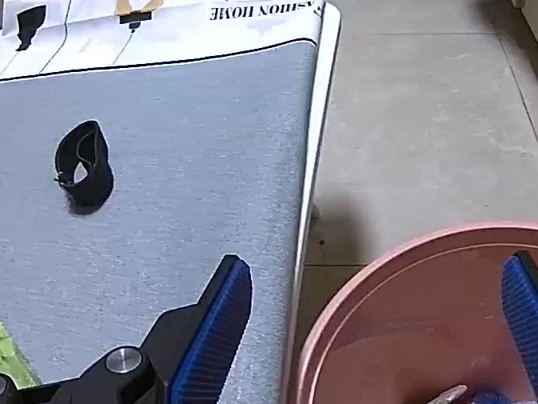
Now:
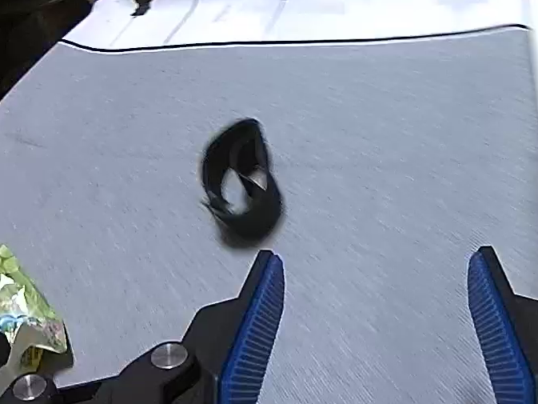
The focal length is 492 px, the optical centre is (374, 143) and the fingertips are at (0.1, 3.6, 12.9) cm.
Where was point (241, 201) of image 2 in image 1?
[81, 176]
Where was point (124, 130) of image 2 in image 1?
[6, 140]
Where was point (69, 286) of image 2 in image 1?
out of view
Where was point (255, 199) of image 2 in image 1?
[89, 174]
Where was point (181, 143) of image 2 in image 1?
[46, 145]
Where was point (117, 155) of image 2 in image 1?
[0, 158]
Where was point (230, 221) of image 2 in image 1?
[72, 190]
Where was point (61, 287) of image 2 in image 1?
out of view
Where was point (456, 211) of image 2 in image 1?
[225, 173]
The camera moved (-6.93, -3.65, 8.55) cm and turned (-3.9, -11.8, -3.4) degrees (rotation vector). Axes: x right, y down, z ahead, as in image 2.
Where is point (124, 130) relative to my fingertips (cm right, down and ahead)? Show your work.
In image 1: (6, 140)
Lens distortion: too large to triangulate
Depth ≈ 31.9 cm
Right of the camera ≈ -17.9 cm
Down from the camera ≈ -0.9 cm
Offset = (right, down, depth) - fingertips = (-17.9, -0.9, 31.9) - (0.1, 3.6, 12.9) = (-18.0, -4.5, 19.0) cm
If I closed now, would that point be between the fingertips? no
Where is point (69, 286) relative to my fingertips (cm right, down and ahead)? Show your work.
In image 1: out of view, so can't triangulate
Depth ≈ 22.9 cm
Right of the camera ≈ -17.1 cm
Down from the camera ≈ 8.0 cm
Offset = (right, down, depth) - fingertips = (-17.1, 8.0, 22.9) - (0.1, 3.6, 12.9) = (-17.2, 4.4, 10.0) cm
If I closed now, would that point be between the fingertips? no
